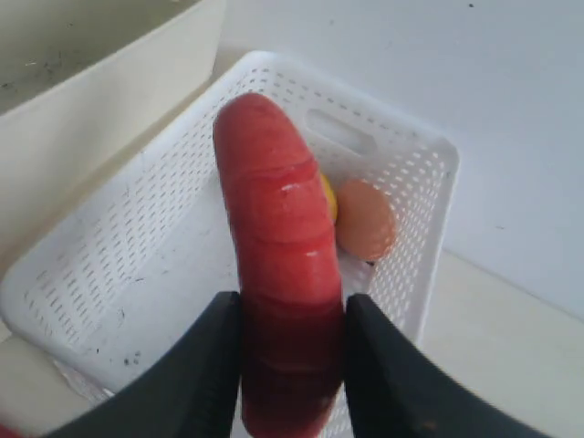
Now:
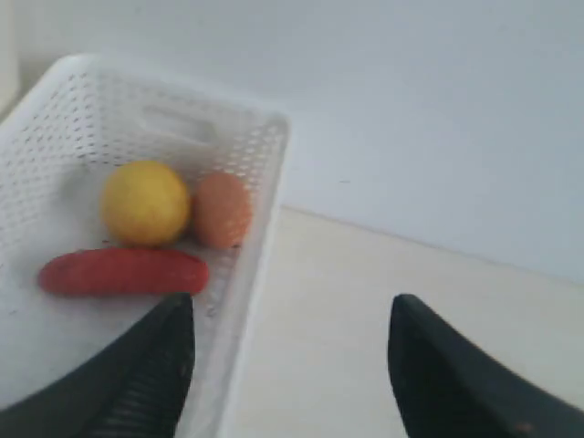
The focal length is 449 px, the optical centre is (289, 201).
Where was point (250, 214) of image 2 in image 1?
[391, 235]
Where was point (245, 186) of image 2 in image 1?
[391, 206]
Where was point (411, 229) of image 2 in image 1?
[558, 293]
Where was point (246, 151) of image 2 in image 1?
[401, 171]
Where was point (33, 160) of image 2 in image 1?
[208, 138]
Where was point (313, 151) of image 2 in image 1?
[471, 184]
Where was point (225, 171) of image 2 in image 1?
[373, 186]
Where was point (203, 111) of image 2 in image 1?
[368, 122]
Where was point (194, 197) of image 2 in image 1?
[340, 204]
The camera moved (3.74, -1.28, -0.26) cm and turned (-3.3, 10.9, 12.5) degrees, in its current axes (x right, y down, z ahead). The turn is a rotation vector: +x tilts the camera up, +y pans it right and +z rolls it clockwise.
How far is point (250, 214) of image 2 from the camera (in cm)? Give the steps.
Match in image 1: (391, 235)
Lens distortion: small
With the camera's turn undone = (391, 235) rotated by (3.3, -10.9, -12.5) degrees = (306, 196)
Shift in x = 306 - 250 = 56 px
Pixels from centre = 306 - 289 = 17 px
Depth = (focal length * move right - pixels from centre * move ahead) / shift = (449 * 3.74 - 17 * (-0.26)) / 56 = (1679.26 - (-4.42)) / 56 = 1683.68 / 56 = 30.1 cm
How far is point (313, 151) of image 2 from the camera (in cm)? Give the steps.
Match in image 1: (471, 184)
Lens distortion: small
With the camera's turn undone = (471, 184) rotated by (3.3, -10.9, -12.5) degrees = (369, 132)
Shift in x = 369 - 313 = 56 px
Pixels from centre = 369 - 289 = 80 px
Depth = (focal length * move right - pixels from centre * move ahead) / shift = (449 * 3.74 - 80 * (-0.26)) / 56 = (1679.26 - (-20.8)) / 56 = 1700.06 / 56 = 30.4 cm
